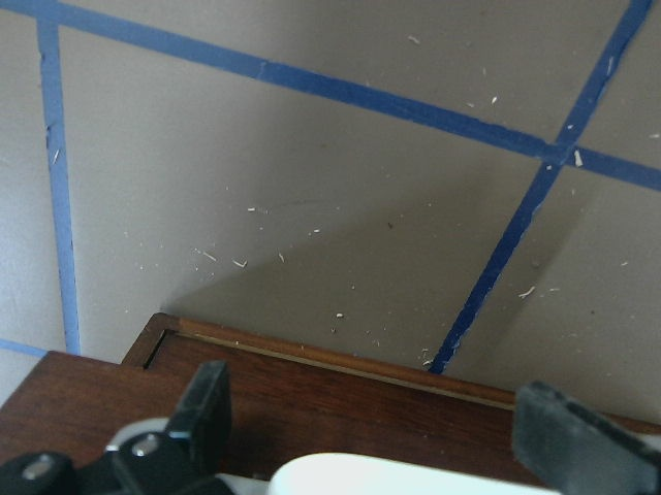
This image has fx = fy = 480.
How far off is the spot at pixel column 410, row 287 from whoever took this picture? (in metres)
about 0.276 metres

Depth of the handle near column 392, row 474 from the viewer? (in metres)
about 0.186 metres

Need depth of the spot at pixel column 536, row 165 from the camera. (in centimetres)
about 22.9 centimetres

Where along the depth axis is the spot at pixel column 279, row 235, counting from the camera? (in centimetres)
about 26.6 centimetres

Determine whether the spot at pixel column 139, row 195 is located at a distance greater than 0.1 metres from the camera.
yes

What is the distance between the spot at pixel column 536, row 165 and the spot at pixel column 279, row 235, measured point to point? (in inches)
about 5.3 inches

